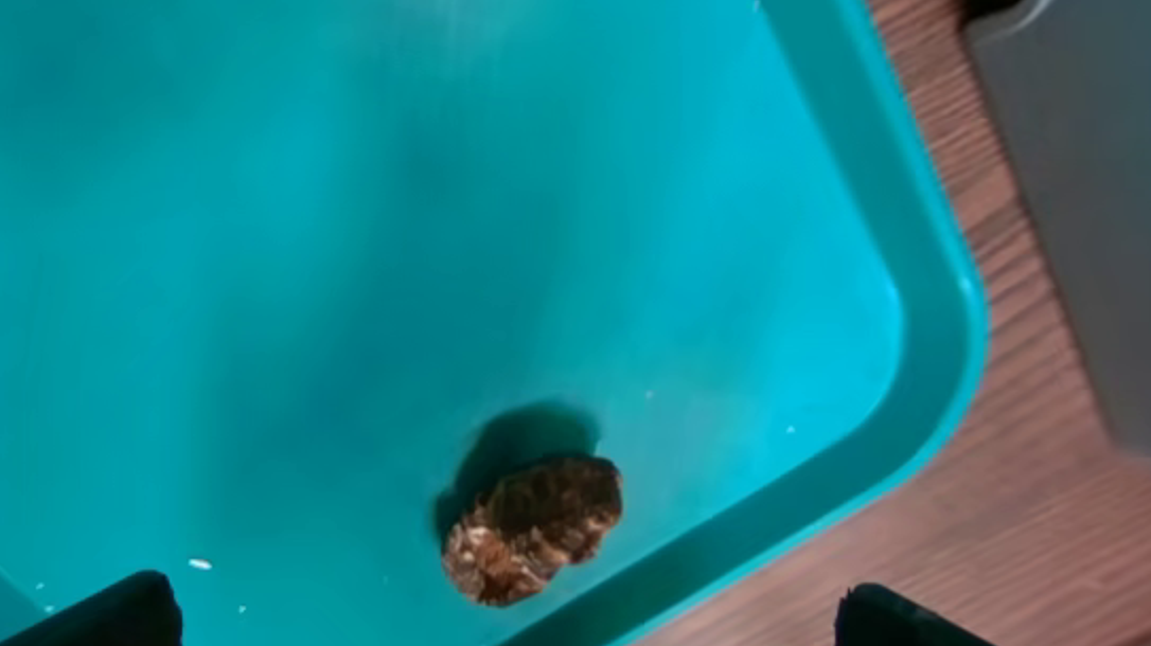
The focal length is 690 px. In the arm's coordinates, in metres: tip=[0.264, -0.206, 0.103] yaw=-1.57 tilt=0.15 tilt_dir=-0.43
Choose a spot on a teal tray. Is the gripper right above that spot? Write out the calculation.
Teal tray: pixel (266, 227)
Spot straight below the gripper: (485, 363)
Gap right in the picture ≈ -0.058 m
Gap up in the picture ≈ 0.039 m
Picture right, in the arm's axes = (cos(yaw), sin(yaw)) = (cos(-1.57), sin(-1.57)) = (0.001, -1.000)
Picture up, in the arm's axes = (-sin(yaw), cos(yaw)) = (1.000, 0.001)
Move = gap right * picture right + gap up * picture up = -0.058 * (0.001, -1.000) + 0.039 * (1.000, 0.001) = (0.039, 0.058) m
New position = tip + move = (0.264, -0.206) + (0.039, 0.058) = (0.303, -0.148) m
Distance to move = sqrt(0.039^2 + 0.058^2) = 0.070 m
Lined up (within 0.02 m)? 0.070 >= 0.02, so no
